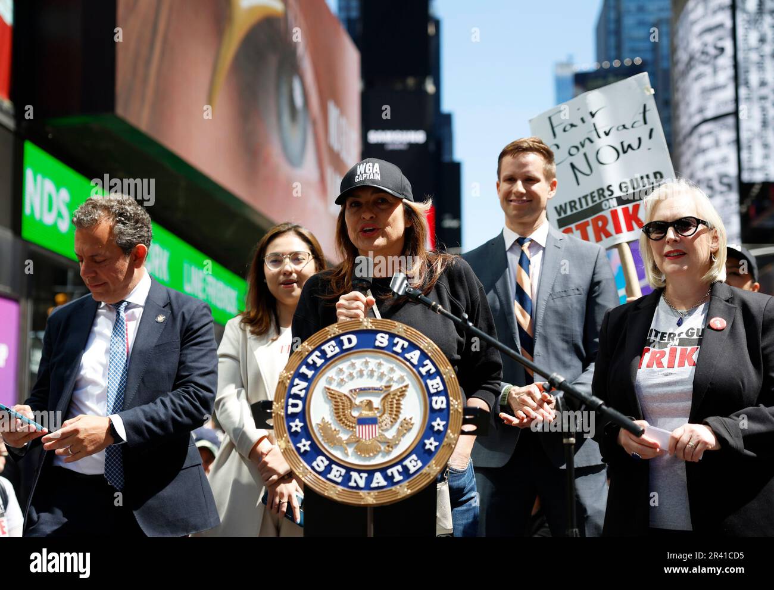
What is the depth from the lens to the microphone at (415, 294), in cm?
317.8
